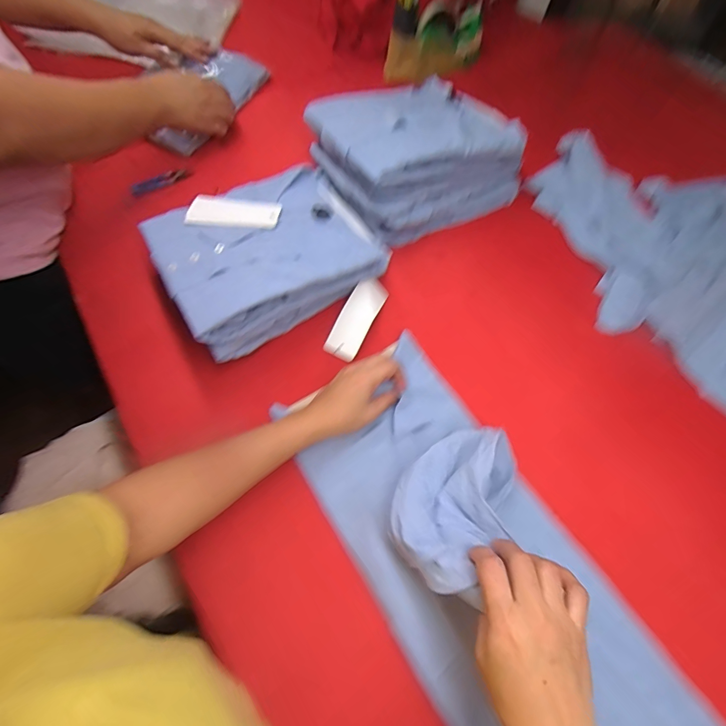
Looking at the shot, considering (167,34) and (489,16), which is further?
(489,16)

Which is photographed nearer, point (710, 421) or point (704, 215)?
point (710, 421)

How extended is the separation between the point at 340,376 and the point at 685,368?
0.440 m

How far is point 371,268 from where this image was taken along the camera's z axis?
1.691 feet

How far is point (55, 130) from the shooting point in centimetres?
45.1

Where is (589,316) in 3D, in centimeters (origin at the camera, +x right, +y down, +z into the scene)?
(31.6, -6.5, 53.8)

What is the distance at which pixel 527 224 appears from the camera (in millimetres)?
602

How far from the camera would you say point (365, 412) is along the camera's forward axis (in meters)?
0.442

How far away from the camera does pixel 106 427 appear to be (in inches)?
26.33

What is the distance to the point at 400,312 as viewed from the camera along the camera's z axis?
548 millimetres

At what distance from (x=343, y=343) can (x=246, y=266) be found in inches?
6.03

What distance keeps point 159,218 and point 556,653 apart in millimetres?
612

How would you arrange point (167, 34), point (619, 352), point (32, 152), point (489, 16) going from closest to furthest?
point (32, 152) → point (619, 352) → point (167, 34) → point (489, 16)

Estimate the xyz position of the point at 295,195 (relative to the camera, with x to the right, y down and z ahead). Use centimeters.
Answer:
(-9.8, -24.1, 55.6)

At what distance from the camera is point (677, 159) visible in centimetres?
89.9

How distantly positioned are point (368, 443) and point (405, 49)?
0.720 meters

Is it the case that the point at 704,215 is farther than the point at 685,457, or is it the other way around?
the point at 704,215

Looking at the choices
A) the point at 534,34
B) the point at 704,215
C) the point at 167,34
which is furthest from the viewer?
the point at 534,34

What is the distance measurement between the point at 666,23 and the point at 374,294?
4.306 feet

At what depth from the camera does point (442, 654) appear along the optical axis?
371mm

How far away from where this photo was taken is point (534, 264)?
22.59 inches

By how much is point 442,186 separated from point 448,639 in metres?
0.546

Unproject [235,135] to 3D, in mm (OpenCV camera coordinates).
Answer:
(-220, -393, 667)
